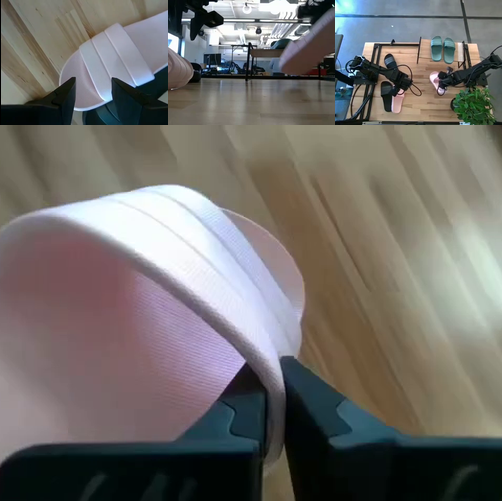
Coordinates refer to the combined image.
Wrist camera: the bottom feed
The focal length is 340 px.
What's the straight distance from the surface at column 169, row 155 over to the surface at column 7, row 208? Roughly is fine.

Approx. 10 centimetres

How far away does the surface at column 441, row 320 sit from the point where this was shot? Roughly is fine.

Approx. 27 centimetres

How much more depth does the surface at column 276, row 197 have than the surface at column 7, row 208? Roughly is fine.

Approx. 6 centimetres

